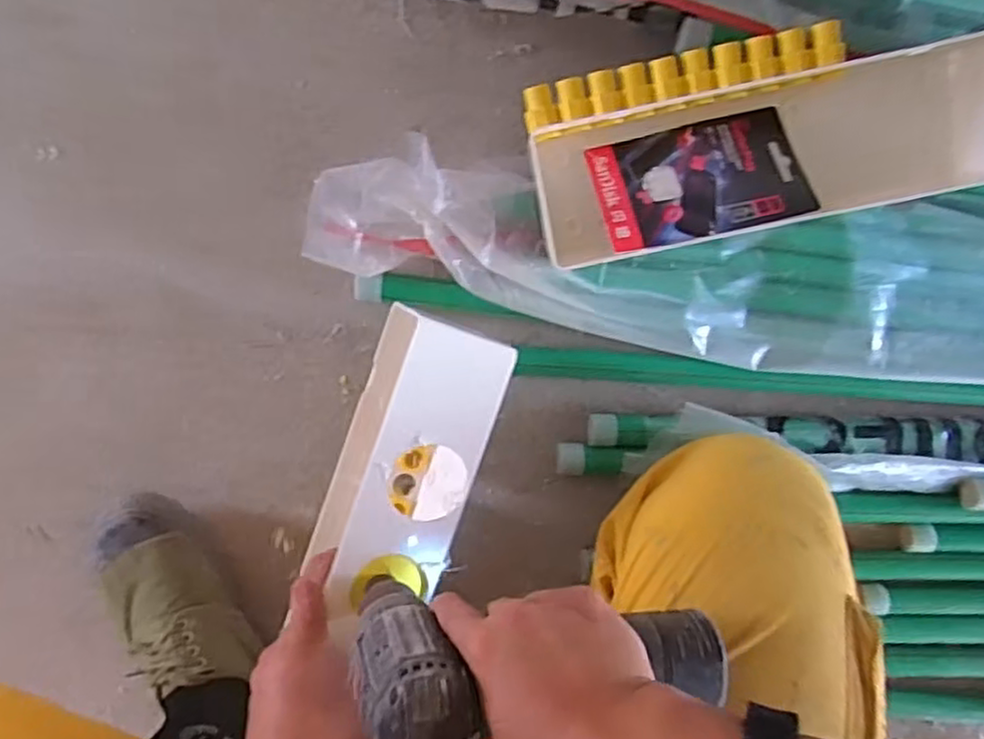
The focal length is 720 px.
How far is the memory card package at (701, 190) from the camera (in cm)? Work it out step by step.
Edges: (600, 206), (797, 159)
Actual size ~ 15.1 cm
Size in the image = sqrt((797 - 600)**2 + (206 - 159)**2) = 203 px
Depth = focal length * actual size / size in the image = 720 * 15.1 / 203 = 53.6 cm
